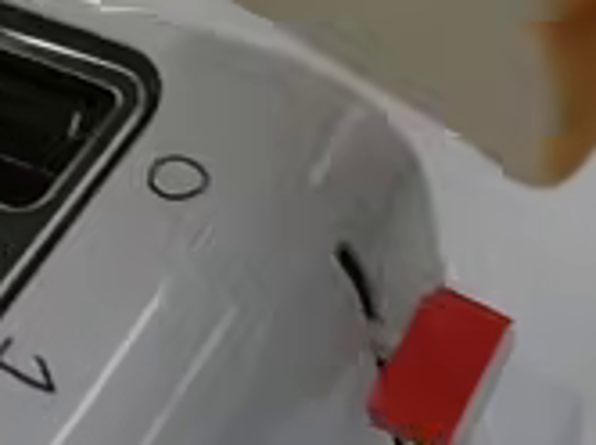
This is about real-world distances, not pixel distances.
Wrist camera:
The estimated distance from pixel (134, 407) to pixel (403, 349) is 3.0 in.
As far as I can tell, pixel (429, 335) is 10.1 in from the camera.
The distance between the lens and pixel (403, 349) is 10.1 in.
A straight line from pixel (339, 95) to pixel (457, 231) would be 9.9 in long.
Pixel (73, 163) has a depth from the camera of 9.3 in.
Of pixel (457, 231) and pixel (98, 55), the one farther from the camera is pixel (457, 231).
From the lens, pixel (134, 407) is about 8.0 in away.
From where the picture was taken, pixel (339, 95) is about 9.8 in away.
